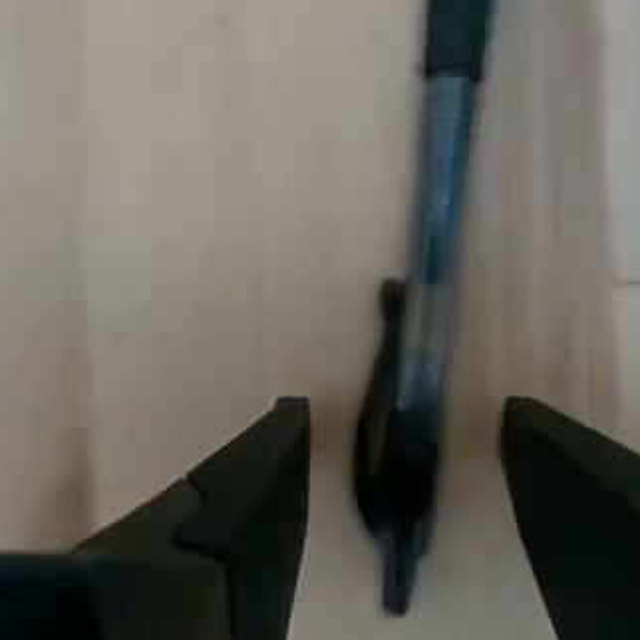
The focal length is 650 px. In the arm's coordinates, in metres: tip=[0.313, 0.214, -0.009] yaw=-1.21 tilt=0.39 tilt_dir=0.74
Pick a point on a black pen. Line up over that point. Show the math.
Black pen: pixel (416, 291)
Where the gripper would land: (408, 421)
Offset right in the image ~ 0.002 m
Offset up in the image ~ 0.022 m
Image right, in the arm's axes = (cos(yaw), sin(yaw)) = (cos(-1.21), sin(-1.21)) = (0.353, -0.936)
Image up, in the arm's axes = (-sin(yaw), cos(yaw)) = (0.936, 0.353)
Move = offset right * image right + offset up * image up = 0.002 * (0.353, -0.936) + 0.022 * (0.936, 0.353) = (0.021, 0.006) m
New position = tip + move = (0.313, 0.214) + (0.021, 0.006) = (0.334, 0.220) m
Distance to move = sqrt(0.021**2 + 0.006**2) = 0.022 m
Already lined up (within 0.02 m)? 0.022 >= 0.02, so no
